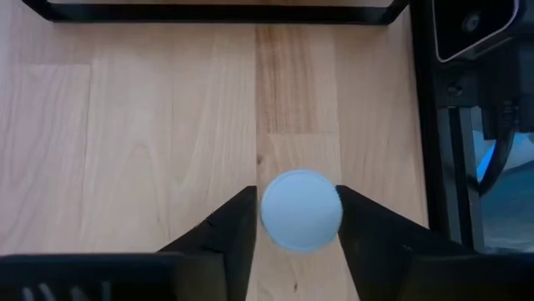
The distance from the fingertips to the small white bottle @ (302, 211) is 0.022 m.
